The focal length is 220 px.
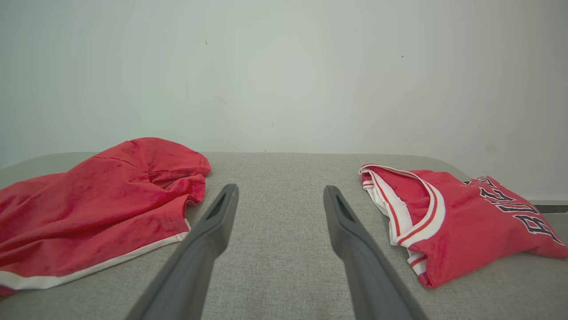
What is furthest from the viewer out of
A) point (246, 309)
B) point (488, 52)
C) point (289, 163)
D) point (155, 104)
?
point (155, 104)

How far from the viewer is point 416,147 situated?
682 mm

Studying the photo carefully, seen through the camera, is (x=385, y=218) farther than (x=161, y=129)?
No

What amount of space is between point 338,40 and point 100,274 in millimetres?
661

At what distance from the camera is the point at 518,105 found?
0.597 meters

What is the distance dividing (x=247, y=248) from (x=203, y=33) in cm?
61.6

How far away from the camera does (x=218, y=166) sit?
0.401 m

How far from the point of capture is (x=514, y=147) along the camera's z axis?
2.146ft

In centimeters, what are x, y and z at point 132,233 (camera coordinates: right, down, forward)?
(-14.8, 7.2, 21.4)

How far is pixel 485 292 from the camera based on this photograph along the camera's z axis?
18.8cm

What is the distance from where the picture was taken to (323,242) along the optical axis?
0.233 metres

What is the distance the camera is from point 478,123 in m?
0.633

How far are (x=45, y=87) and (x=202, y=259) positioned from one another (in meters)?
1.089

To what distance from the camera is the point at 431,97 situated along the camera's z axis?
0.616 m

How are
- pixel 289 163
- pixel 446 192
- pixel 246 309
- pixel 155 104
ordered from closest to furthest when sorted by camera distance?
pixel 246 309, pixel 446 192, pixel 289 163, pixel 155 104

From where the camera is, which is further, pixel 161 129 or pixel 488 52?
pixel 161 129

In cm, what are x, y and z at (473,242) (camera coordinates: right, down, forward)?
(18.9, 8.2, 20.9)

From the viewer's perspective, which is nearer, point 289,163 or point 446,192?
point 446,192

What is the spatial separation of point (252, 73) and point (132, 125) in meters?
0.466

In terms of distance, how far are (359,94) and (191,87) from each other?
50.8cm

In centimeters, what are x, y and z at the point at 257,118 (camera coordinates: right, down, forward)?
(-8.1, -13.3, 69.3)

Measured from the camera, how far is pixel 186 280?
62 mm

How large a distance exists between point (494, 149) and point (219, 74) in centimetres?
88.3
